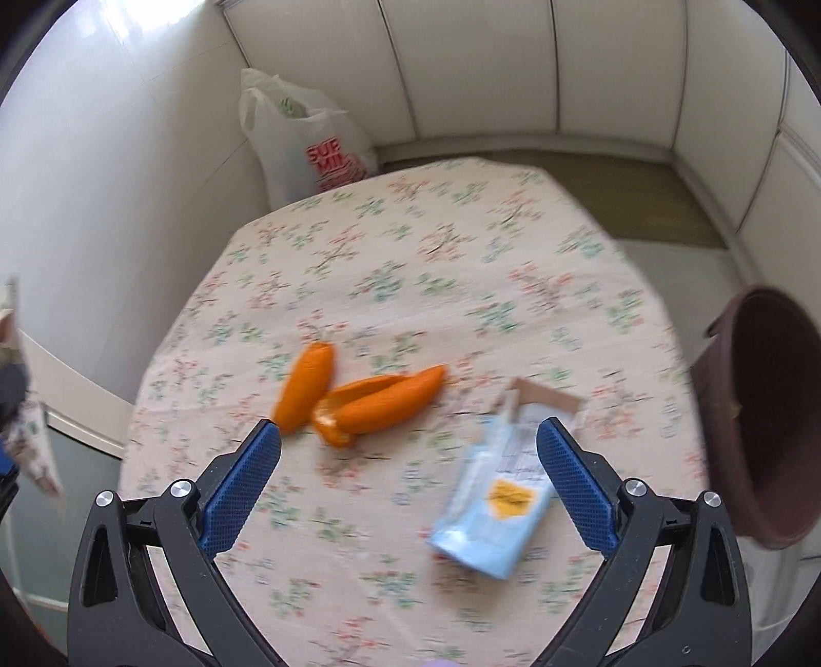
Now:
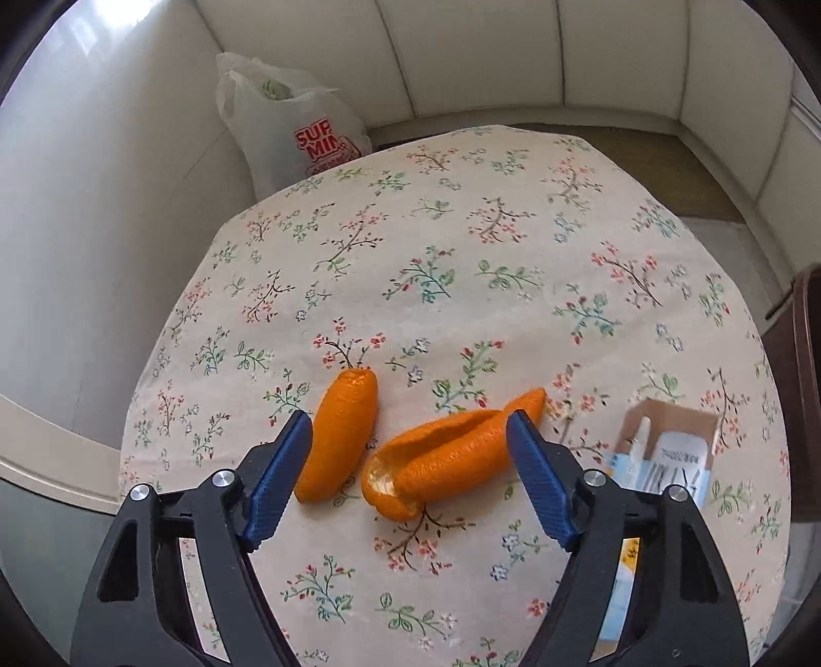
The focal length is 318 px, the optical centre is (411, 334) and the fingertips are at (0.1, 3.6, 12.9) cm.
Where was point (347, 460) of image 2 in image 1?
[307, 406]
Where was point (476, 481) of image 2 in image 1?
[387, 423]
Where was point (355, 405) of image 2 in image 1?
[316, 367]
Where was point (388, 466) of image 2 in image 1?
[331, 407]
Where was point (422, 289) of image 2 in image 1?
[377, 292]
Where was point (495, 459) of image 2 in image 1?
[403, 410]
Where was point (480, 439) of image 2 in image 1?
[392, 394]
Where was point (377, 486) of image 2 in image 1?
[321, 419]
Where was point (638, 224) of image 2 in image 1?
[562, 248]
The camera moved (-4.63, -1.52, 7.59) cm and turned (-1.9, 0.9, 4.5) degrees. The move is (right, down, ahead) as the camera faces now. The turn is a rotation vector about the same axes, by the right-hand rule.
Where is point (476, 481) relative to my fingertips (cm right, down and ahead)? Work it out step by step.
Same point in image 1: (387, 423)
Lens distortion: too large to triangulate
Estimated depth ~ 13.7 cm
Right of the camera ~ 3.1 cm
Down from the camera ~ 7.0 cm
Offset = (right, down, depth) - fingertips = (3.1, 7.0, 13.7) - (0.1, 3.6, 12.9) = (3.0, 3.4, 0.8) cm
Between the fingers? no
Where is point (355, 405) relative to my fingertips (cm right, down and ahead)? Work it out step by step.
Same point in image 1: (316, 367)
Lens distortion: small
Corrected for the turn = (316, 367) rotated by (1.9, -0.9, -4.5) degrees = (313, 364)
Disparity in x = 313 - 355 = -42 px
Pixels from centre = 313 - 411 = -98 px
Depth = (focal length * move right - pixels from centre * move ahead) / disparity = (318 * (-4.63) - (-98) * 7.59) / (-42) = (-1472.34 - (-743.82)) / (-42) = -728.52 / (-42) = 17.3 cm
Right of the camera = (x - centre x) * depth / focal length = (355 - 411) * 17.3 / 318 = -3.0 cm
Down from the camera = (y - centre y) * depth / focal length = (405 - 334) * 17.3 / 318 = 3.9 cm
Offset = (right, down, depth) - fingertips = (-3.0, 3.9, 17.3) - (0.1, 3.6, 12.9) = (-3.1, 0.3, 4.4) cm
Between the fingers? no
